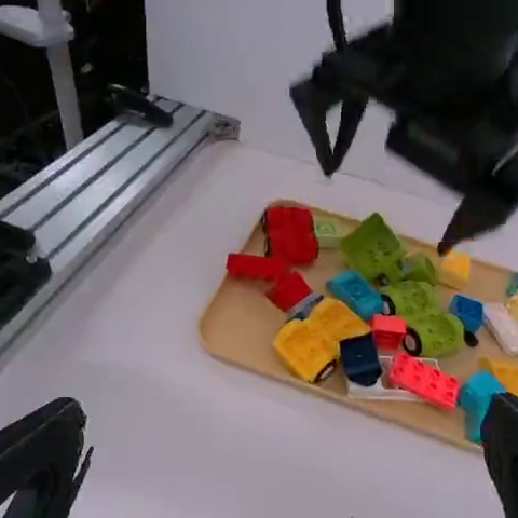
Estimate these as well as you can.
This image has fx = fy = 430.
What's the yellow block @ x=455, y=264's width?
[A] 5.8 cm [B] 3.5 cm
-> B
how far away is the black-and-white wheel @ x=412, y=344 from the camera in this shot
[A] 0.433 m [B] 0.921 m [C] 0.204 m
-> A
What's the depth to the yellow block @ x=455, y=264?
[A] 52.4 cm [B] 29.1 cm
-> A
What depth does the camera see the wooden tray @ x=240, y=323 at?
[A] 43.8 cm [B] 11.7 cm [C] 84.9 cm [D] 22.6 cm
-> A
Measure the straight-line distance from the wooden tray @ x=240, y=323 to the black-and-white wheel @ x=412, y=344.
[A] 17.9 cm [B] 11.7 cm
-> A
